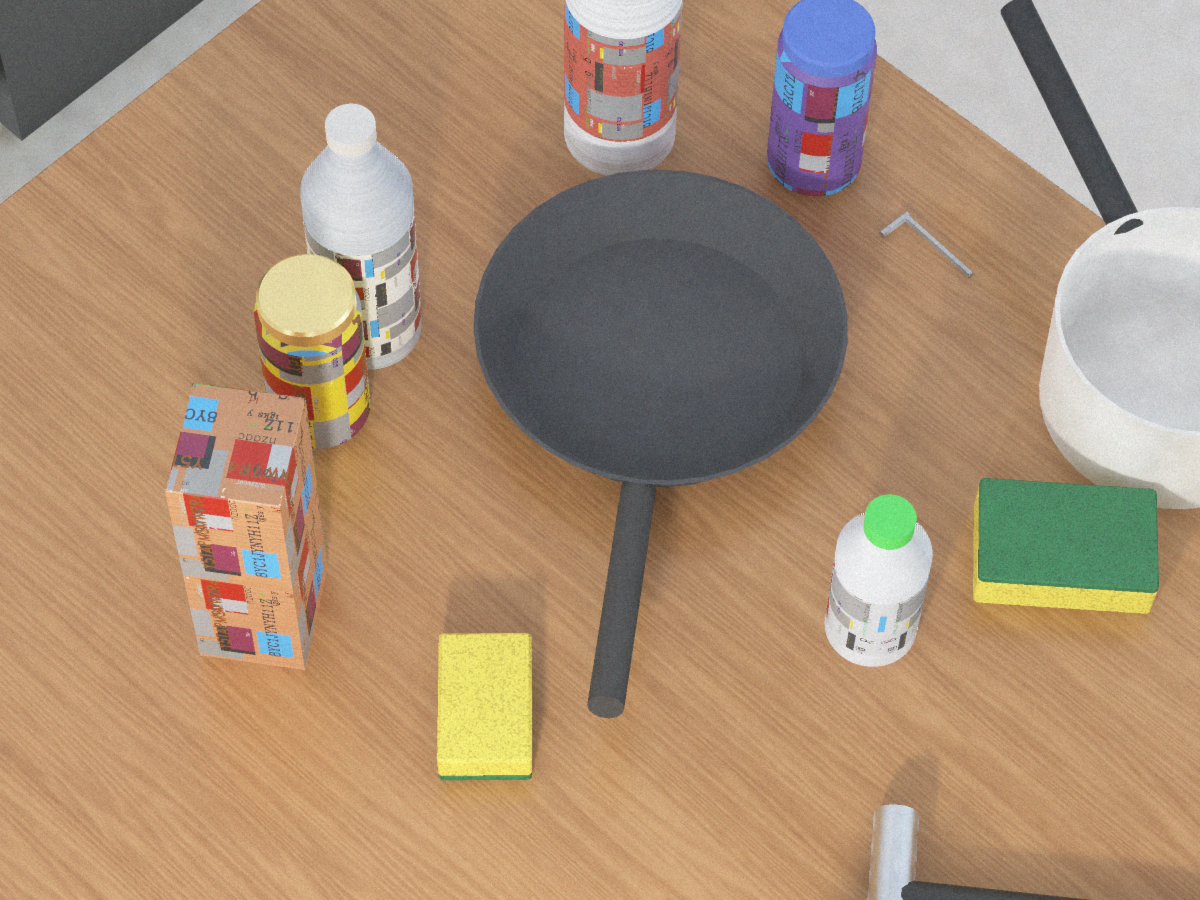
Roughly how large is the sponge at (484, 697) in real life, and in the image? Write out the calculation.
Actual size ≈ 9.0 cm
Edge pixels: (484, 633), (484, 779)
Apparent size = 779 - 633 = 146 px
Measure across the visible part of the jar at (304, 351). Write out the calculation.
Actual size ≈ 6.4 cm
Edge pixels: (260, 358), (364, 343)
Apparent size = sqrt((364 - 260)^2 + (358 - 343)^2) = 105 px
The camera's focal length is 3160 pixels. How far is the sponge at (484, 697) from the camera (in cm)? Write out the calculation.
Depth = focal length * actual size / apparent size = 3160 * 9.0 / 146 = 194.8 cm
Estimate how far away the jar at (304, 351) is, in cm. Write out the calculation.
Depth = focal length * actual size / apparent size = 3160 * 6.4 / 105 = 192.6 cm
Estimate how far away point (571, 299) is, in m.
2.077
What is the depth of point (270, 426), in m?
1.792
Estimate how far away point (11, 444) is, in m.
2.021
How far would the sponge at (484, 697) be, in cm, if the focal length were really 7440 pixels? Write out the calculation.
Depth = focal length * actual size / apparent size = 7440 * 9.0 / 146 = 458.6 cm
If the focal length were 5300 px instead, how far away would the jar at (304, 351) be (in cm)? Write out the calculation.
Depth = focal length * actual size / apparent size = 5300 * 6.4 / 105 = 323.0 cm
